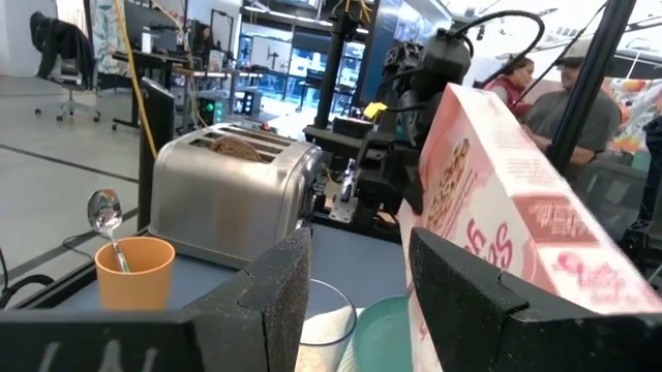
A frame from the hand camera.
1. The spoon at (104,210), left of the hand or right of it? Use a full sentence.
To reach the spoon at (104,210), the hand has to go left.
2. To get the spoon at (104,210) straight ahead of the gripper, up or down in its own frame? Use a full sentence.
In the gripper's frame, the vertical direction toward the spoon at (104,210) is down.
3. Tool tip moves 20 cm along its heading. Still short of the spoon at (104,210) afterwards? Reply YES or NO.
YES
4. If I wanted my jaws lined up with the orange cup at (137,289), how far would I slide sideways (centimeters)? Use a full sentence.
In the left-right direction, the orange cup at (137,289) is displaced from the claw by 22.5 cm left.
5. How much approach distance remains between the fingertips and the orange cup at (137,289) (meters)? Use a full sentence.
To be level with the orange cup at (137,289), the gripper must still advance 0.205 m.
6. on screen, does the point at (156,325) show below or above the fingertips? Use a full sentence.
The point at (156,325) appears below the fingertips in the camera image.
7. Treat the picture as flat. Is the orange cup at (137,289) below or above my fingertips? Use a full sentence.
The orange cup at (137,289) appears below the fingertips in the picture.
